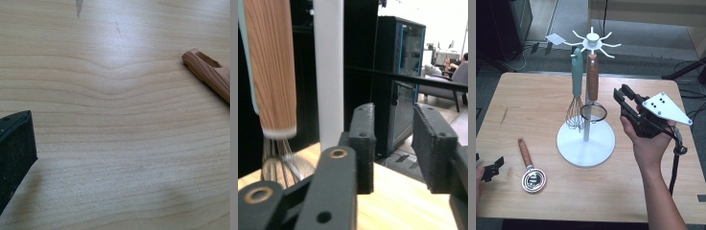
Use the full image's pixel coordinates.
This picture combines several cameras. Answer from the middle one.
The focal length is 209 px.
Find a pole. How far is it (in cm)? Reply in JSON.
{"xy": [327, 72], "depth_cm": 14.5}
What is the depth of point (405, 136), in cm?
206.9
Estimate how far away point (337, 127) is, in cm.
16.3
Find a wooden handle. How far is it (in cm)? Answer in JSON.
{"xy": [269, 67], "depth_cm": 10.1}
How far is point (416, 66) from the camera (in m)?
1.959
